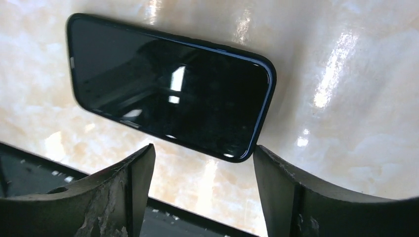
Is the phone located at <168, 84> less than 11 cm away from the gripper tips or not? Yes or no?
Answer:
yes
